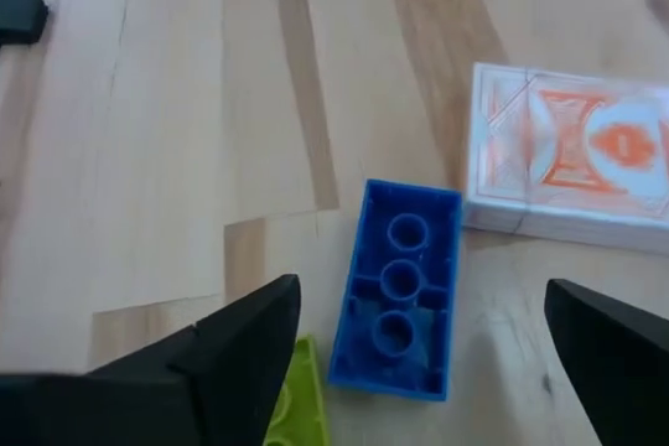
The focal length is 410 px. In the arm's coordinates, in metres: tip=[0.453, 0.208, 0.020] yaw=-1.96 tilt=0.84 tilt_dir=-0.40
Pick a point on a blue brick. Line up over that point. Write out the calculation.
Blue brick: pixel (398, 294)
Going straight down, the gripper lands at: (423, 304)
Gap right in the picture ≈ -0.008 m
Gap up in the picture ≈ 0.004 m
Picture right, in the arm's axes = (cos(yaw), sin(yaw)) = (cos(-1.96), sin(-1.96)) = (-0.379, -0.925)
Picture up, in the arm's axes = (-sin(yaw), cos(yaw)) = (0.925, -0.379)
Move = gap right × picture right + gap up × picture up = -0.008 × (-0.379, -0.925) + 0.004 × (0.925, -0.379) = (0.007, 0.006) m
Target = tip + move = (0.453, 0.208) + (0.007, 0.006) = (0.460, 0.214) m
Distance to move = √(0.007² + 0.006²) = 0.009 m
Lined up to begin with (within 0.02 m)? 0.009 < 0.02, so yes
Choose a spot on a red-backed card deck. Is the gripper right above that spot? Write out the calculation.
Red-backed card deck: pixel (594, 154)
Going straight down, the gripper lands at: (423, 304)
Gap right in the picture ≈ 0.064 m
Gap up in the picture ≈ 0.057 m
Picture right, in the arm's axes = (cos(yaw), sin(yaw)) = (cos(-1.96), sin(-1.96)) = (-0.379, -0.925)
Picture up, in the arm's axes = (-sin(yaw), cos(yaw)) = (0.925, -0.379)
Move = gap right × picture right + gap up × picture up = 0.064 × (-0.379, -0.925) + 0.057 × (0.925, -0.379) = (0.028, -0.081) m
Target = tip + move = (0.453, 0.208) + (0.028, -0.081) = (0.481, 0.127) m
Distance to move = √(0.028² + (-0.081)²) = 0.086 m
Lined up (within 0.02 m)? 0.086 ≥ 0.02, so no
